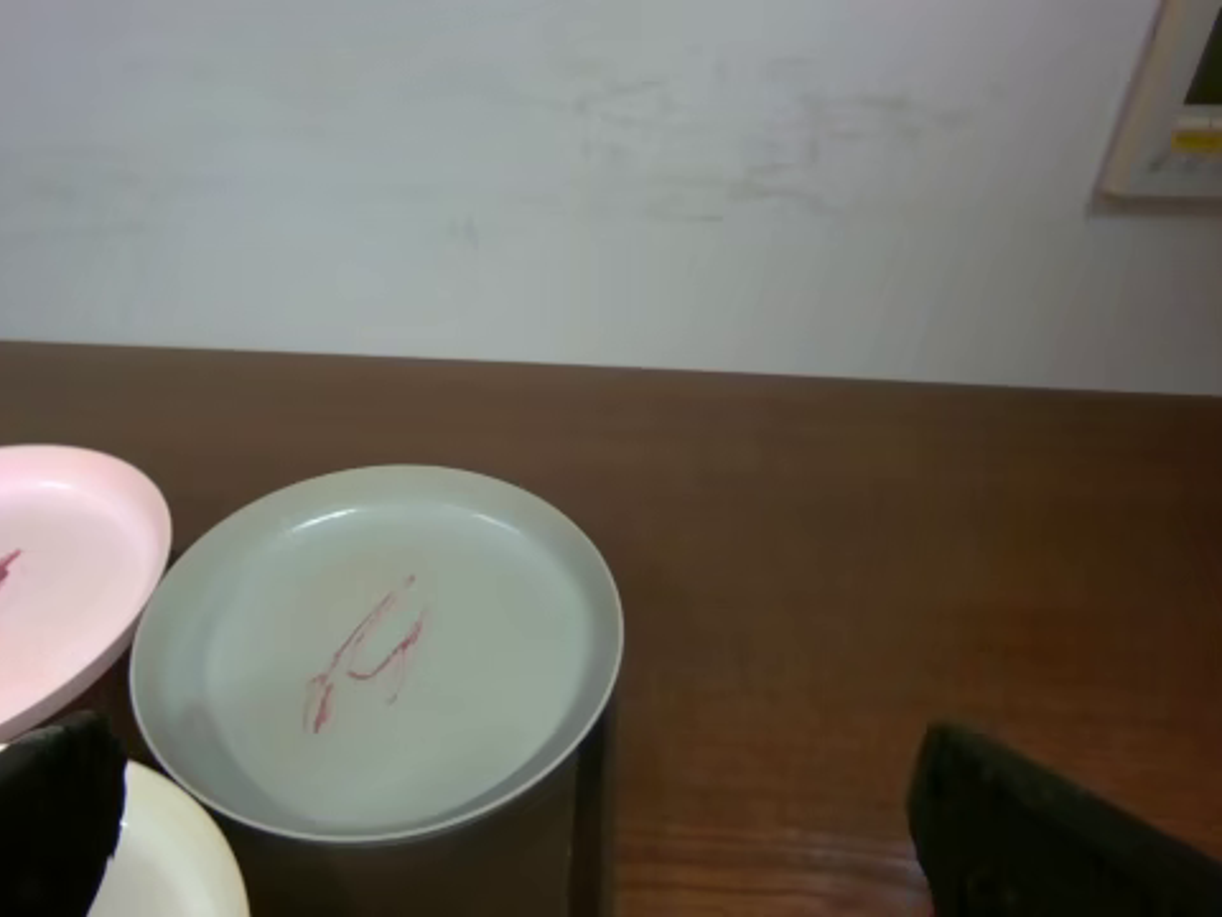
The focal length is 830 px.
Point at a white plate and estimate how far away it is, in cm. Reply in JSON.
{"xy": [375, 666], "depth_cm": 32.8}
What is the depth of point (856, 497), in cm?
46.9
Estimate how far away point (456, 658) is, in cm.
33.2
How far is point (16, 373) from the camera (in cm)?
60.0
